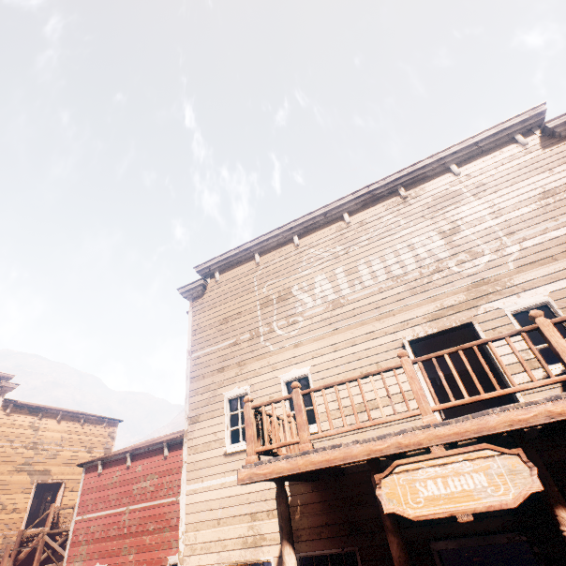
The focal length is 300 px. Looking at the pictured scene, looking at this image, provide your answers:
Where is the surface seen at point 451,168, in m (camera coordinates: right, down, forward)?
(5.47, -3.73, 9.91)

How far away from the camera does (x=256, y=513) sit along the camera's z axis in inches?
293

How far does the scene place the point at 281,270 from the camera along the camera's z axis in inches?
434

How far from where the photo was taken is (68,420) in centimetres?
1959

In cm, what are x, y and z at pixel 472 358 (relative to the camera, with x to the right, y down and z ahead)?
(607, 243, 976)

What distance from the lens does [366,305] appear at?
8.89 m

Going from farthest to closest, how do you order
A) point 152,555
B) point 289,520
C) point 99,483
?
point 99,483 > point 152,555 > point 289,520

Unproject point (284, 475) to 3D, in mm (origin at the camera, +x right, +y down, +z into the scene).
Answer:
(15, 2926, 4550)

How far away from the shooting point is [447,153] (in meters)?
9.97

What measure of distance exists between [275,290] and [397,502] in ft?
24.6

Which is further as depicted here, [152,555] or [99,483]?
[99,483]

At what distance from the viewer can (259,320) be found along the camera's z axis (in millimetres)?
10350

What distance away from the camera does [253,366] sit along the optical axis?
9518 mm

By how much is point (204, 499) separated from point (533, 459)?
7731 mm

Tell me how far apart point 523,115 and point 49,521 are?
87.8 feet

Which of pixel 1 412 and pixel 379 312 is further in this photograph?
pixel 1 412

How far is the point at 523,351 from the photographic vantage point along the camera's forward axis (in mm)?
6773

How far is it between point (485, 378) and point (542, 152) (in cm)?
681

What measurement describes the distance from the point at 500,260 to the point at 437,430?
232 inches

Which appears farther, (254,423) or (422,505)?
(254,423)

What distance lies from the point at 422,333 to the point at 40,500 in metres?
30.1

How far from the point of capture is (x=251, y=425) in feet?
17.3

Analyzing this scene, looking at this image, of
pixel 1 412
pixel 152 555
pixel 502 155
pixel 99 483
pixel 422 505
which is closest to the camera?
pixel 422 505
